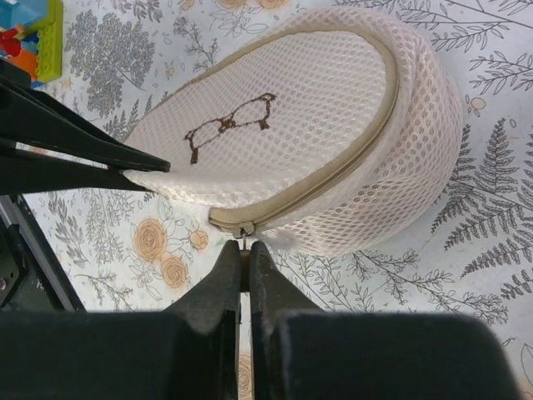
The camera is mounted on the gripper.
[request] need width of the laundry bag
Use centimetres. Tell me briefly.
[reply] Around 12.3 cm across.
[request] Find the depth of the tan zip. Use centimetres. Tell me briefly.
[reply] 14.6 cm from the camera.
[request] From the camera, how far is the laundry bag in centimetres? Tell me briefly.
[reply] Close to 15.5 cm.
[request] i need the depth for the dark drawing located at x=201, y=135
Use centimetres. Answer in a sentence.
[reply] I'd say 19.2 cm.
